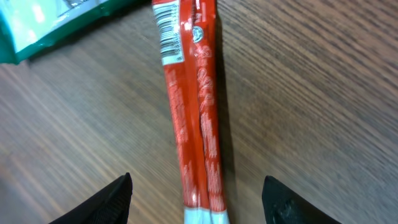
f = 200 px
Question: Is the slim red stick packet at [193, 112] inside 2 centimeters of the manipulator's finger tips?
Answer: no

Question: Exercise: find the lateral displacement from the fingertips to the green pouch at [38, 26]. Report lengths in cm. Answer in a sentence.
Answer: The left/right displacement of the green pouch at [38, 26] relative to the tool tip is 10.8 centimeters left.

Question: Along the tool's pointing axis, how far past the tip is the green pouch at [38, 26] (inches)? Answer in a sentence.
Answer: Measured along the approach axis, the fingertips are short of the green pouch at [38, 26] by 2.9 inches.

